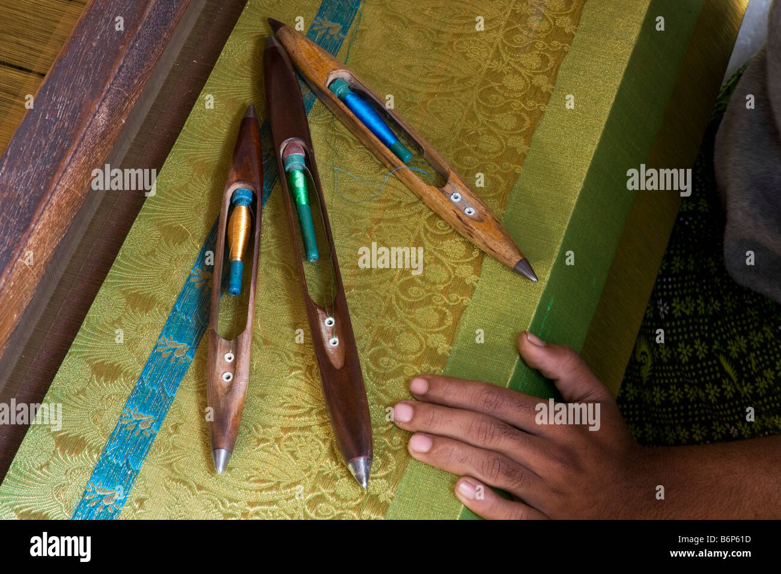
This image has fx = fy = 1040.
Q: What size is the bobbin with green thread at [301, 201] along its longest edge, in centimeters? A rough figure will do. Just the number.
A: 8
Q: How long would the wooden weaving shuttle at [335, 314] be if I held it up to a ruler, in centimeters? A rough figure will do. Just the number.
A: 32
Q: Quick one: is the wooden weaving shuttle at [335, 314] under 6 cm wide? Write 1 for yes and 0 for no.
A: 1
